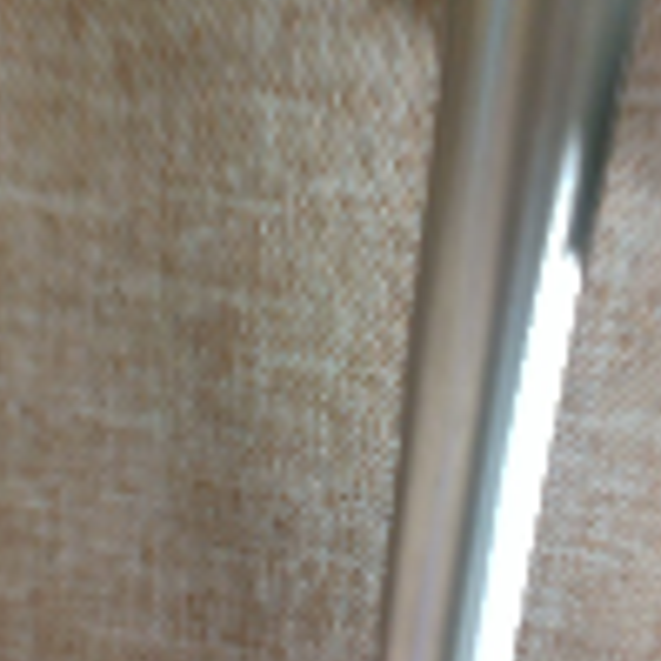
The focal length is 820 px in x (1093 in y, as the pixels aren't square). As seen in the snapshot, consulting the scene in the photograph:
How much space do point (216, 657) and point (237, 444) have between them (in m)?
0.025

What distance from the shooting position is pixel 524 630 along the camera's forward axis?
0.358 feet

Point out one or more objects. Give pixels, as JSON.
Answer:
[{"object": "silver bar", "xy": [497, 370]}]

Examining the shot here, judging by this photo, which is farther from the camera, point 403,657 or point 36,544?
point 36,544

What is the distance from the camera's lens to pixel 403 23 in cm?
8.6

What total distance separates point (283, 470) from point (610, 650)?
0.153 feet

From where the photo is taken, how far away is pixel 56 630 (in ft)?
0.369

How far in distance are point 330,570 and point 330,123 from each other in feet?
0.144

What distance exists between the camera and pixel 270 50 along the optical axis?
0.287 feet

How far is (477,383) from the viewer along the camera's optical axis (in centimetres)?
6.4

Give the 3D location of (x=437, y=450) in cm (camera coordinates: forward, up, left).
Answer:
(6.7, -0.7, -0.9)

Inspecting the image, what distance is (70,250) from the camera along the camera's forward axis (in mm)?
96

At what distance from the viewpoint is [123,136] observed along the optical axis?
3.59 inches

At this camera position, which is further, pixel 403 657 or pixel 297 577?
pixel 297 577

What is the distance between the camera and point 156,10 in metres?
0.087

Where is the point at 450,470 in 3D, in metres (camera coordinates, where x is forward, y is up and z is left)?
(0.067, -0.009, -0.010)
